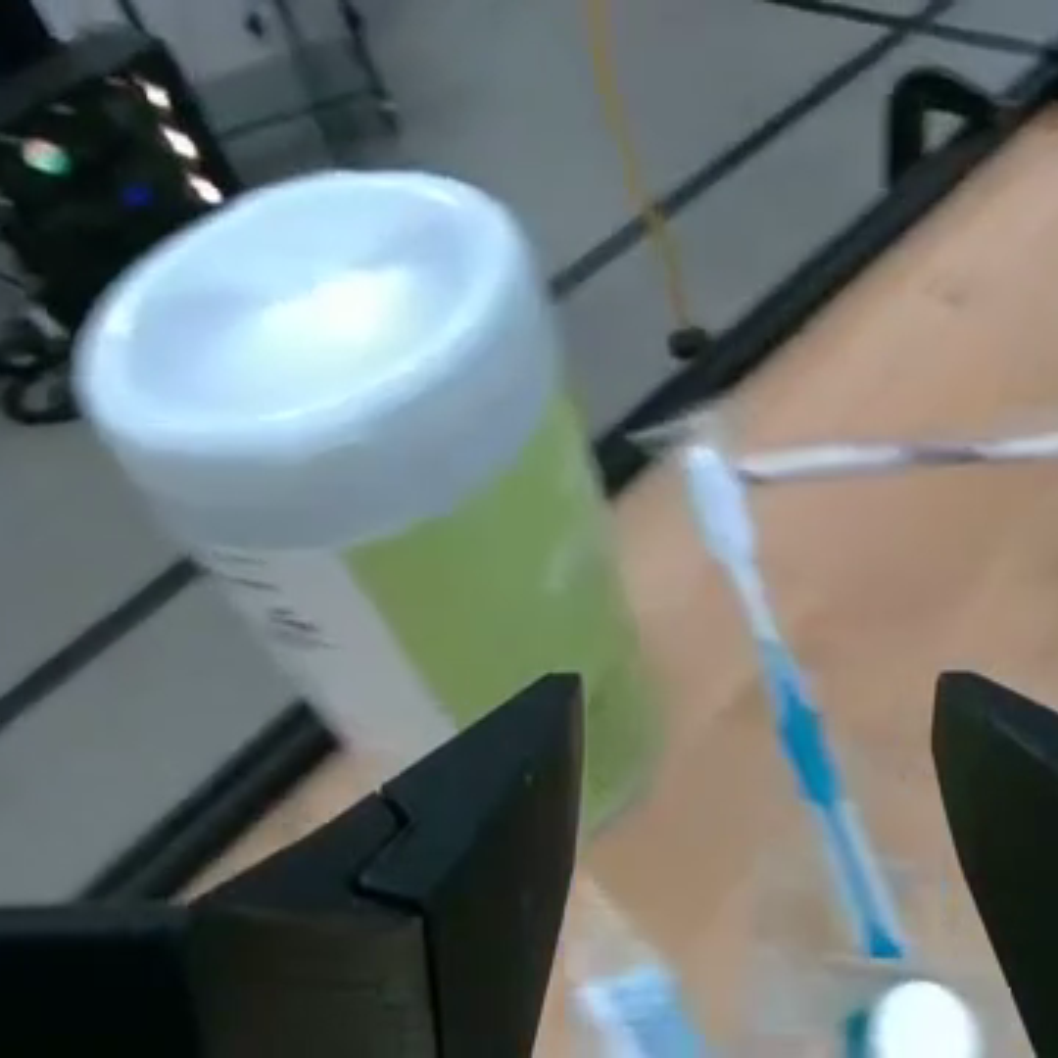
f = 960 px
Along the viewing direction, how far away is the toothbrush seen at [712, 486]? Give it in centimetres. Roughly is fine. Roughly 25 centimetres
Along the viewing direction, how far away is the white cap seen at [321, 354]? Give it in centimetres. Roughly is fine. Roughly 20 centimetres
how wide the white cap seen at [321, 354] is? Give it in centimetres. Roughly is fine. Roughly 10 centimetres
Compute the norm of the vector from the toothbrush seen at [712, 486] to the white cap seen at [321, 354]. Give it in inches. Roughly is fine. Roughly 4 inches
